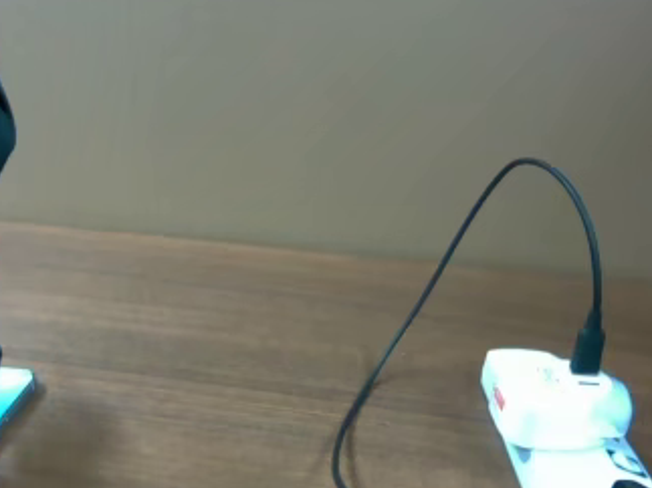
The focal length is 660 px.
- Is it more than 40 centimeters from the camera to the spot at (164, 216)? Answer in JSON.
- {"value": true}
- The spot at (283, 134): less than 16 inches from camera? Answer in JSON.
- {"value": false}
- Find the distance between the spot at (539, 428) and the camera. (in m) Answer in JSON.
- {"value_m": 0.348}
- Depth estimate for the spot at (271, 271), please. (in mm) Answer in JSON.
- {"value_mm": 592}
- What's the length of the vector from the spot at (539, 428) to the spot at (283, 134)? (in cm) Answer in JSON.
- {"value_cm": 35.7}
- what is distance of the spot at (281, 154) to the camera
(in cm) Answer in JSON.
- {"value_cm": 61.1}
